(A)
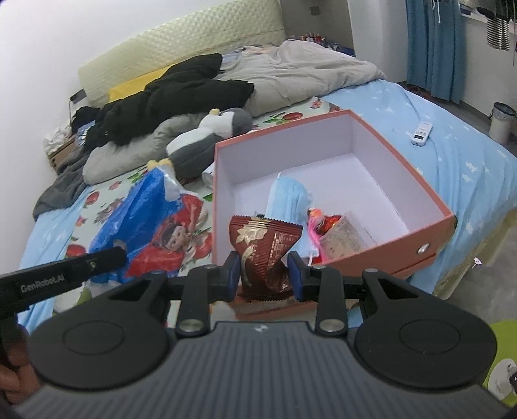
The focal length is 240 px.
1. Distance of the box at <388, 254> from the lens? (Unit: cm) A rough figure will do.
25 cm
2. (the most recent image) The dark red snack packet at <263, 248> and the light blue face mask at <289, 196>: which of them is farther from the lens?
The light blue face mask
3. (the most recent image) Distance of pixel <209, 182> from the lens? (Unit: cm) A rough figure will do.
57 cm
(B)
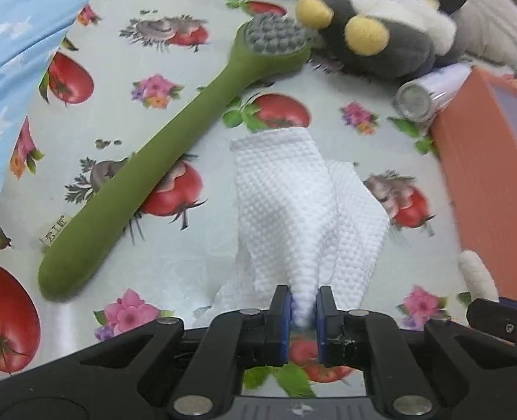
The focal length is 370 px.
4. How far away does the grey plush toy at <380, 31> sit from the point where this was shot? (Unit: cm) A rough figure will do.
41 cm
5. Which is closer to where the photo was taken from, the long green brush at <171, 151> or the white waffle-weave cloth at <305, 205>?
The white waffle-weave cloth
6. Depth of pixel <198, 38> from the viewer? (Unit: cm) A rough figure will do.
47 cm
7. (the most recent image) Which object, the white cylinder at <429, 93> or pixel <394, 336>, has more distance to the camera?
The white cylinder at <429, 93>
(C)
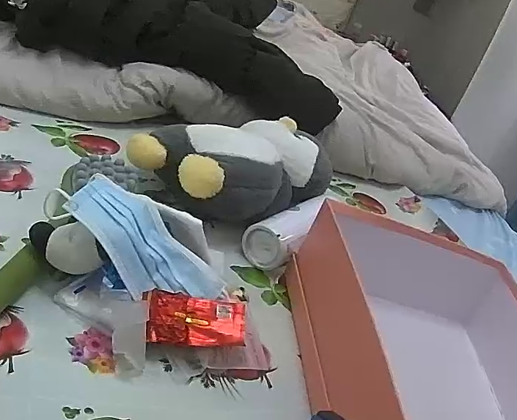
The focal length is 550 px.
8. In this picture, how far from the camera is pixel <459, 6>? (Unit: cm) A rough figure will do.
226 cm
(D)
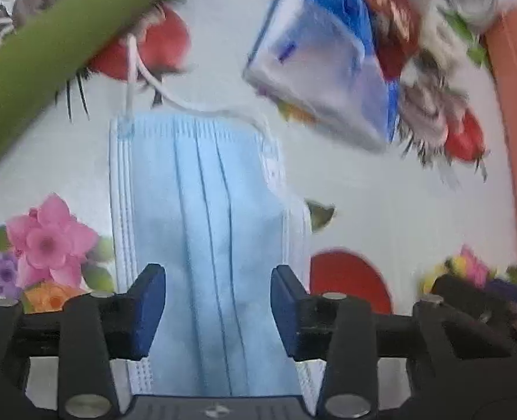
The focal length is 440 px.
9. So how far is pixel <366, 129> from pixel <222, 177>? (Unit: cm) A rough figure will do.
11 cm
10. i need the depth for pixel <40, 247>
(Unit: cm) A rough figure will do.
17 cm
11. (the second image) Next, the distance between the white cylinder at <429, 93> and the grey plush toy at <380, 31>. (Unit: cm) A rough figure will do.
11 cm
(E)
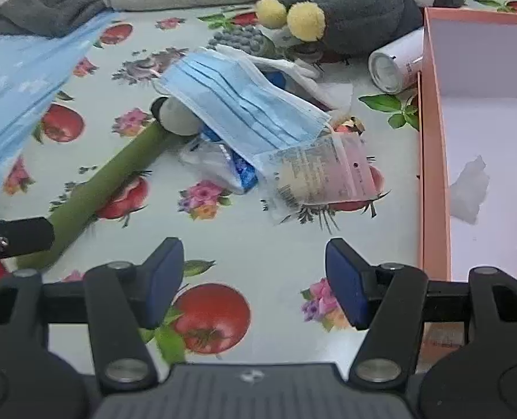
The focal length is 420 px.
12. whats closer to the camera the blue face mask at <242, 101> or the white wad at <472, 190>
The white wad
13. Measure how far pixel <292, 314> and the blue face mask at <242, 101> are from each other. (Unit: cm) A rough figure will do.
23 cm
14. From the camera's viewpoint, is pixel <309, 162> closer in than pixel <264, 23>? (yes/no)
Yes
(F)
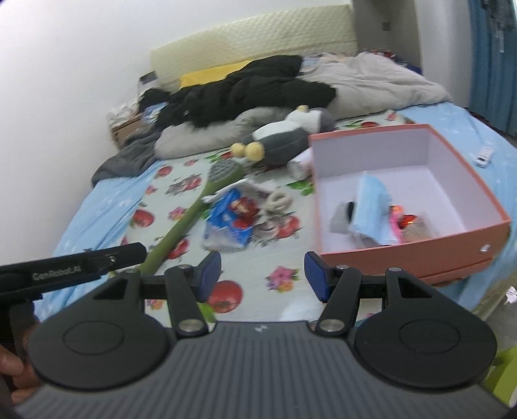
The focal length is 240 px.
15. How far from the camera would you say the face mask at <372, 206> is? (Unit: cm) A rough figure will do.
39 cm
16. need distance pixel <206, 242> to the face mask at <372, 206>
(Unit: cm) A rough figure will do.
34 cm
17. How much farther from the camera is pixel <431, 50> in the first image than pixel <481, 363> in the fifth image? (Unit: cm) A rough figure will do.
142 cm
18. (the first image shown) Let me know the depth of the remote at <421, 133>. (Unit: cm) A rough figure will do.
54 cm
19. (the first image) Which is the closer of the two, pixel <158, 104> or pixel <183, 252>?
Pixel <183, 252>
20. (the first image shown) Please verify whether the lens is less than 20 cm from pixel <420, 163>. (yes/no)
No
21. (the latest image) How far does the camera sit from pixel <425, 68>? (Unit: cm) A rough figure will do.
147 cm
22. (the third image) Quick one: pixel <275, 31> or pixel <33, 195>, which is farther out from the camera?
Pixel <275, 31>
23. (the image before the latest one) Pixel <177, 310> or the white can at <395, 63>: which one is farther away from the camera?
The white can at <395, 63>
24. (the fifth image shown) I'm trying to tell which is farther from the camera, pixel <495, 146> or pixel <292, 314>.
Pixel <495, 146>
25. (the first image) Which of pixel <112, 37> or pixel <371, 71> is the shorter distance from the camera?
Pixel <371, 71>
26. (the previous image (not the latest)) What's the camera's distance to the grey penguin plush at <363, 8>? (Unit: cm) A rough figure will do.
47 cm
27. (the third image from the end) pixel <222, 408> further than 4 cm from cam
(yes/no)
Yes
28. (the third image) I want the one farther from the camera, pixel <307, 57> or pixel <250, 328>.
Pixel <307, 57>
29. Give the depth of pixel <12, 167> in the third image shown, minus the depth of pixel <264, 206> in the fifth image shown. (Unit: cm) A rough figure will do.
22 cm
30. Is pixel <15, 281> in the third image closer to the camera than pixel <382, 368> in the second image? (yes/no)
No
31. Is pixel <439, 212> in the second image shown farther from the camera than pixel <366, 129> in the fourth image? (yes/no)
Yes
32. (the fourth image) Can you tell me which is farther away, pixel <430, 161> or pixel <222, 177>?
Pixel <430, 161>
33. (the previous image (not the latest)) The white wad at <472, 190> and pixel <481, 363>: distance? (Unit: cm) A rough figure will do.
38 cm
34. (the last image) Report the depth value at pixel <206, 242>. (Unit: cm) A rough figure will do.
50 cm
